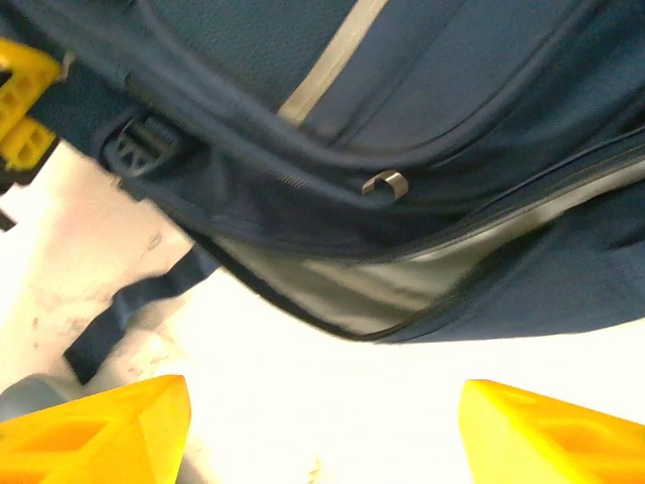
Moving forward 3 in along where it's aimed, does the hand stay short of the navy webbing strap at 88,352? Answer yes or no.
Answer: yes
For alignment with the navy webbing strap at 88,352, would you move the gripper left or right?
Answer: left
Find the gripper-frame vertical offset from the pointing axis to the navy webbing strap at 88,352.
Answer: down 3.6 in
